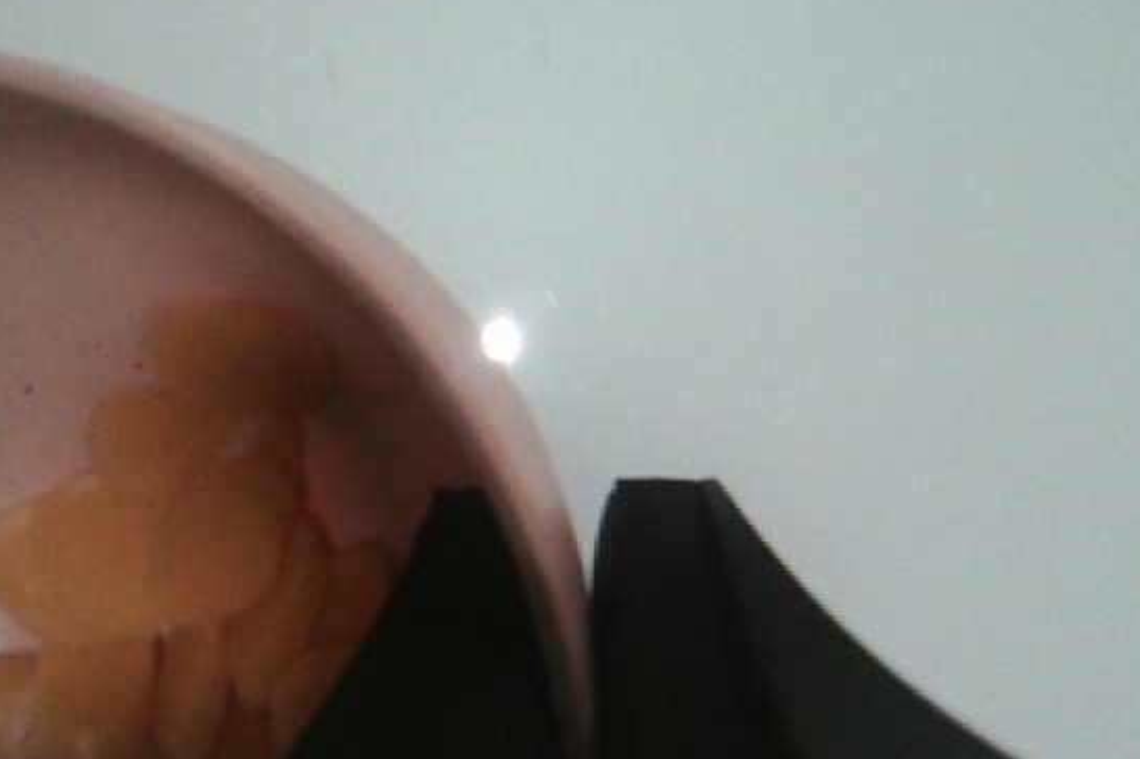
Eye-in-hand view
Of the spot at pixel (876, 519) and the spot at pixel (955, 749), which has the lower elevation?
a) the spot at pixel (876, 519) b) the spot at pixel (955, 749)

a)

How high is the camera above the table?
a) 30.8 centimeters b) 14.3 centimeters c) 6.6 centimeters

a)

